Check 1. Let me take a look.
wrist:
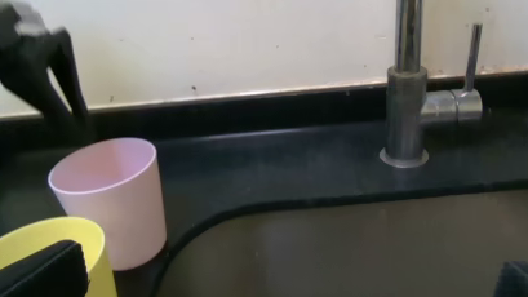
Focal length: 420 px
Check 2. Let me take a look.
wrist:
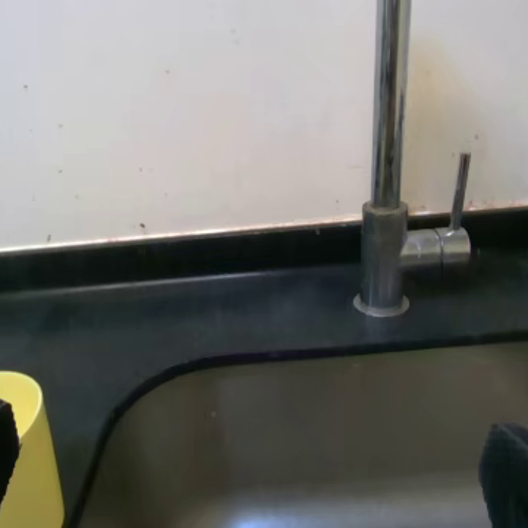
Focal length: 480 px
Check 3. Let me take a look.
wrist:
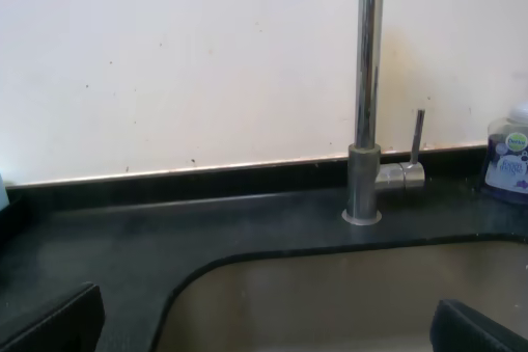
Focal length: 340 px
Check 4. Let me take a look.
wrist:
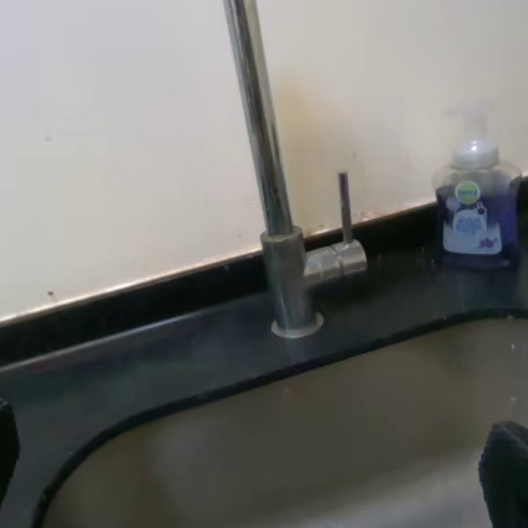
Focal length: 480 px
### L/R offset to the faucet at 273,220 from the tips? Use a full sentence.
Seen from the wrist camera, the faucet at 273,220 is offset from the fingertips by 1.5 cm right.

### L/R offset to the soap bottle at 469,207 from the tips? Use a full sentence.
Laterally, the soap bottle at 469,207 lies away from the gripper tips by 20.6 cm right.

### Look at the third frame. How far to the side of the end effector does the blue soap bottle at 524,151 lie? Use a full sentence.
To line the gripper up with the blue soap bottle at 524,151, it needs to move 30.6 cm right.

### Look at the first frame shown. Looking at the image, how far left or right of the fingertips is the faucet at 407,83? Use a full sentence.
The left/right displacement of the faucet at 407,83 relative to the tool tip is 10.0 cm right.

